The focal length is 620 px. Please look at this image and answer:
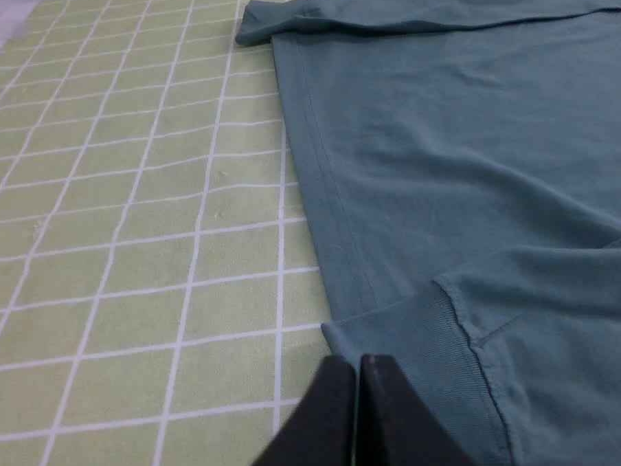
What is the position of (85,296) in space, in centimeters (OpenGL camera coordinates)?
(-11.8, -3.4, -33.5)

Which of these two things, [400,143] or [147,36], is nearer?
[400,143]

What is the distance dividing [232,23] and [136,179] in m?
0.24

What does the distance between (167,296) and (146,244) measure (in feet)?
0.16

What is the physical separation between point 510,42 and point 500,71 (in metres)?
0.04

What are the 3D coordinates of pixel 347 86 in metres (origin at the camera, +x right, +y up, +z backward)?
(0.028, 0.109, -0.464)

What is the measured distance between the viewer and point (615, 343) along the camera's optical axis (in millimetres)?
258

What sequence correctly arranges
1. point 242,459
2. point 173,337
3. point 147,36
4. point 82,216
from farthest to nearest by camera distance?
point 147,36 → point 82,216 → point 173,337 → point 242,459

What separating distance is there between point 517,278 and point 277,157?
181 mm

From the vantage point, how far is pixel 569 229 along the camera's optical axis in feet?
1.02

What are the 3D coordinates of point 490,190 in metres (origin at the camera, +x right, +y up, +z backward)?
(0.102, 0.024, -0.347)

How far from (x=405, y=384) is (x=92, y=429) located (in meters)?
0.21

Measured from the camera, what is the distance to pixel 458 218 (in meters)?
0.34

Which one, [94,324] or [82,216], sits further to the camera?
[82,216]

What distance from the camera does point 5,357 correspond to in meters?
0.31

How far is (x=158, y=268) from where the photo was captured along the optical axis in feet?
1.12

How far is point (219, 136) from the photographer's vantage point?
1.443ft

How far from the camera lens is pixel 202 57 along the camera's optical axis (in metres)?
0.54

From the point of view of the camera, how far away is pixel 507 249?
0.31 m

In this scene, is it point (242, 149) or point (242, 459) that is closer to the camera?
point (242, 459)

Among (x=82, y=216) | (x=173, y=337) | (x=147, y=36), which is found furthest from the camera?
(x=147, y=36)

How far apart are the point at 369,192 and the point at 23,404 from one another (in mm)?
208

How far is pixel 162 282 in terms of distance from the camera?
1.094ft
